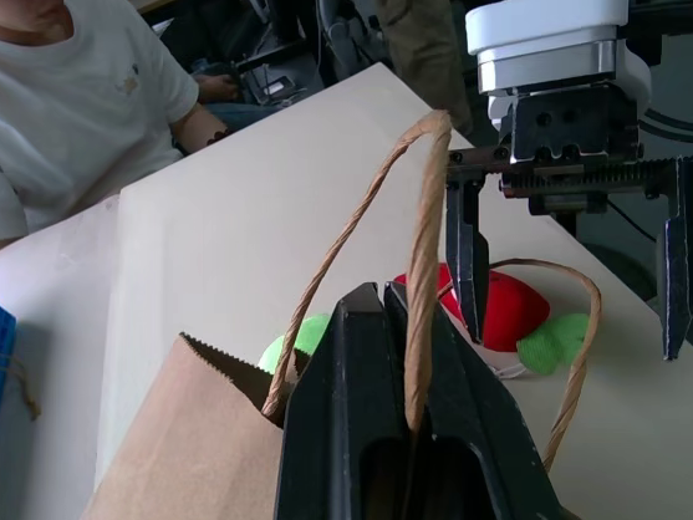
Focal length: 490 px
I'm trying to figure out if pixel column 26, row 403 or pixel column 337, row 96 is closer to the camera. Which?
pixel column 26, row 403
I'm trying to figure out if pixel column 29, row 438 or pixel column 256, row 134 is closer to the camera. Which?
pixel column 29, row 438
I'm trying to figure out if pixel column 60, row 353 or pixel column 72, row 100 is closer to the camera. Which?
pixel column 60, row 353
